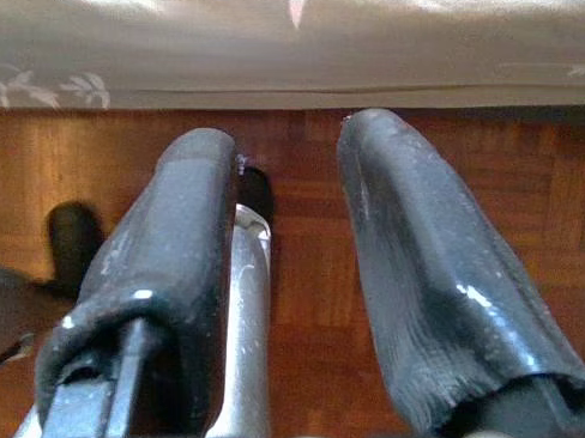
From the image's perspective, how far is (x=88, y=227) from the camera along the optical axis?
659mm

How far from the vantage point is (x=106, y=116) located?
0.642 metres

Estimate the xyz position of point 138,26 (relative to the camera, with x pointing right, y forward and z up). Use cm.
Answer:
(-8.6, 26.0, 10.7)

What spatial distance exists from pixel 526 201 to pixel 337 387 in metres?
0.390

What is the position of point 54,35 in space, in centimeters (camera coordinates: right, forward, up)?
(-13.9, 27.1, 10.7)

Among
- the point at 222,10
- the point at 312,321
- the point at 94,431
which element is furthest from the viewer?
the point at 312,321

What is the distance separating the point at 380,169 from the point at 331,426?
2.439 feet

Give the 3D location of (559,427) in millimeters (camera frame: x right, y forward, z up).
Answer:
(34, 63, -27)

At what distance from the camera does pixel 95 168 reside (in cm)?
65.9

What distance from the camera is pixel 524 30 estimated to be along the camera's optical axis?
0.264 meters

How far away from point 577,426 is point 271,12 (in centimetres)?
23.5

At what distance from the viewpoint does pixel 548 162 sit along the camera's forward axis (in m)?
0.681

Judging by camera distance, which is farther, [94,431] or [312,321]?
[312,321]

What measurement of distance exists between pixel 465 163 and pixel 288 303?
12.72 inches

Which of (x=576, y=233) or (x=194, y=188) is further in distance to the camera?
(x=576, y=233)

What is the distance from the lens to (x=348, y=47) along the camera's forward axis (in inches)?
10.94

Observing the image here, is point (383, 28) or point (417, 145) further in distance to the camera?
point (383, 28)

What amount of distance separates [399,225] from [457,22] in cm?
23.1

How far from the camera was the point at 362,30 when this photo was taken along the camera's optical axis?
262 millimetres

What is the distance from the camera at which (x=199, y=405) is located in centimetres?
7.0

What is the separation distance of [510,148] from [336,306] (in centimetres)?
33.3

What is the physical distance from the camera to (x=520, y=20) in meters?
0.258

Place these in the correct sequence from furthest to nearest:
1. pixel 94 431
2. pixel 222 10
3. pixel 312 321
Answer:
pixel 312 321
pixel 222 10
pixel 94 431
